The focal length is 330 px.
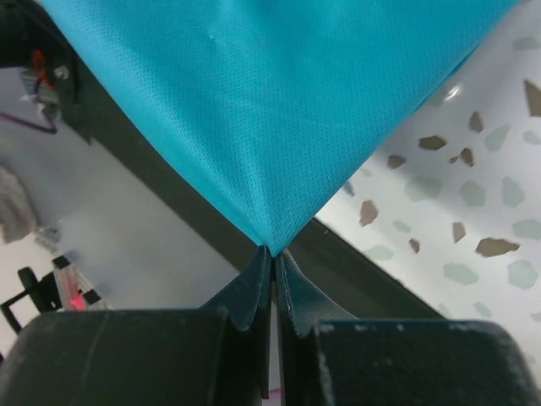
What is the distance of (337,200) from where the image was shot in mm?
231

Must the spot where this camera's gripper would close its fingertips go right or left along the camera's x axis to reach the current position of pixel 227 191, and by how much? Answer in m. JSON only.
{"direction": "left", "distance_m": 0.019}

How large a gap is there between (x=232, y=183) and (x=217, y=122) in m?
0.028

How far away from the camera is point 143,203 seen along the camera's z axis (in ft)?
1.295

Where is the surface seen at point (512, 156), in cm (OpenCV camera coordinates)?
(11.4, -2.5, 15.9)

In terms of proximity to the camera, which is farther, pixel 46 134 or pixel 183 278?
pixel 46 134

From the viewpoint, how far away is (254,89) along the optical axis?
0.142 metres

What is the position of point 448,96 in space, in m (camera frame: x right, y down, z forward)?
(0.086, -0.056, 0.165)

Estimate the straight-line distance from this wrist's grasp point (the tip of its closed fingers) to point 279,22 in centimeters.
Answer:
10.4

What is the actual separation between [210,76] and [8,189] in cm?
74.0

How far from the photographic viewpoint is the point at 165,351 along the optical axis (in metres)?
0.031

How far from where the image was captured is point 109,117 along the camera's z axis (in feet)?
1.176

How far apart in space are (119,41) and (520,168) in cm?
19.6

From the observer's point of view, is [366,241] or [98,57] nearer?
[98,57]

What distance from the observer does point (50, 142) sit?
19.42 inches

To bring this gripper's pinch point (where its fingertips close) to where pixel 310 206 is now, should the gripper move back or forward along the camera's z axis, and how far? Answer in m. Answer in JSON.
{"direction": "back", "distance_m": 0.018}

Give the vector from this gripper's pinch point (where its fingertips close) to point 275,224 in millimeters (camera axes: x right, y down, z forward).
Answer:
(1, -12, -21)

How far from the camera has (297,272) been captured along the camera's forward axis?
0.338 ft

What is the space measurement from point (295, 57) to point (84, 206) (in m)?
0.489

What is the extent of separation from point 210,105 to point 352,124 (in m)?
0.060

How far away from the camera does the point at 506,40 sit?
0.468ft

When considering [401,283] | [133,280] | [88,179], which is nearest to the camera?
[401,283]

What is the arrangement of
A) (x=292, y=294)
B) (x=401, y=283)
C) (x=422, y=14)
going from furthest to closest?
(x=401, y=283) > (x=422, y=14) > (x=292, y=294)

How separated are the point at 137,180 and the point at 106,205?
118mm

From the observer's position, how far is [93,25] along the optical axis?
14.8 cm

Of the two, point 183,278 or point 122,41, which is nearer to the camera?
point 122,41

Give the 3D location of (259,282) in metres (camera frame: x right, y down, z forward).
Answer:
(-0.005, 0.021, 0.094)
